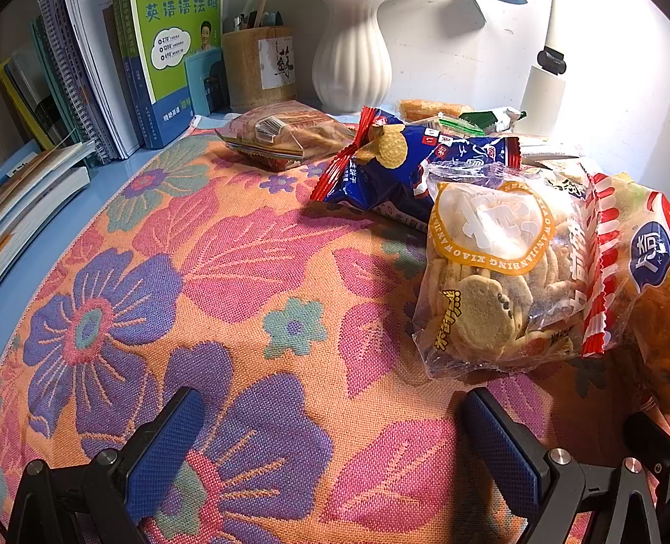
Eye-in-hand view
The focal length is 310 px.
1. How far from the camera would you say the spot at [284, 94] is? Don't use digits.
thirty-five centimetres
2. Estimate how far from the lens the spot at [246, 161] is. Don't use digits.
twenty-three centimetres
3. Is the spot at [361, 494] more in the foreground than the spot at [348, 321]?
yes
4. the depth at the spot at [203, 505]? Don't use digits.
seven centimetres
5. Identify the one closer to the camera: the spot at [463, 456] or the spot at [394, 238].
the spot at [463, 456]
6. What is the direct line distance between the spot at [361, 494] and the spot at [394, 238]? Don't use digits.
thirteen centimetres
